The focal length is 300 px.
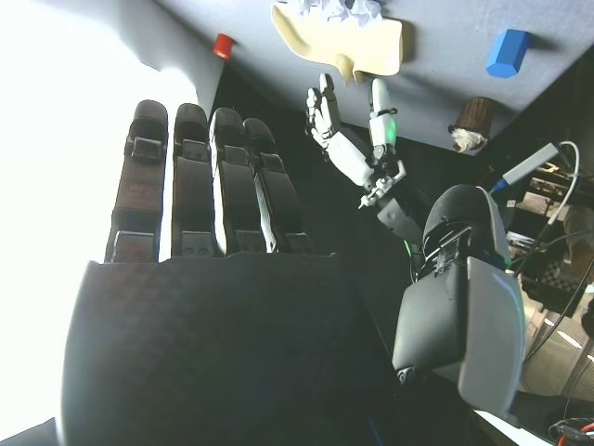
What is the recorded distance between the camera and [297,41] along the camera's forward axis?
438mm

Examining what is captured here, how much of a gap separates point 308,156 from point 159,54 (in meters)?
0.40

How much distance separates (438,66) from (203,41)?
437 millimetres

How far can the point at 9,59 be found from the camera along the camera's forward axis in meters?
0.37

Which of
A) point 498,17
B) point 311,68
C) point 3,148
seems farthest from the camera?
point 311,68

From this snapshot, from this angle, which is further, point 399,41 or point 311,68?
point 311,68

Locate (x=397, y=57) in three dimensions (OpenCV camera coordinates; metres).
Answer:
(0.133, -0.245, 0.388)

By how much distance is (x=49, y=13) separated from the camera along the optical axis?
38.0 cm

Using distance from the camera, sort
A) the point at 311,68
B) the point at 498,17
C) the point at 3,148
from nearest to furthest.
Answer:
the point at 498,17 < the point at 3,148 < the point at 311,68

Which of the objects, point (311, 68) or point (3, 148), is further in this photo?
point (311, 68)

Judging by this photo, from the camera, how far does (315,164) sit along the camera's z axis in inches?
30.62

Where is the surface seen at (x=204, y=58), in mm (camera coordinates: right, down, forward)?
(-189, -365, 581)

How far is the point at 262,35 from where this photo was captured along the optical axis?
0.48m

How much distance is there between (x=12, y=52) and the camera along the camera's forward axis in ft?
1.21

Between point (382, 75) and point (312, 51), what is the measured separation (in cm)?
12.3

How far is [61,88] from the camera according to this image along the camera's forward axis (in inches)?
16.70

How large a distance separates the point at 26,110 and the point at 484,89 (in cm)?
67.5

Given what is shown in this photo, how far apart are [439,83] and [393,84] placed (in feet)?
0.25

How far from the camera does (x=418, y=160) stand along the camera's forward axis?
75.1 centimetres

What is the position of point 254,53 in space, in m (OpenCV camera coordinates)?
(-0.083, -0.352, 0.549)

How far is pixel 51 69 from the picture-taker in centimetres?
40.6

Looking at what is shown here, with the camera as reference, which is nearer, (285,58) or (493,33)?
(493,33)

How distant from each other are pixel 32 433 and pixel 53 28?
653 millimetres
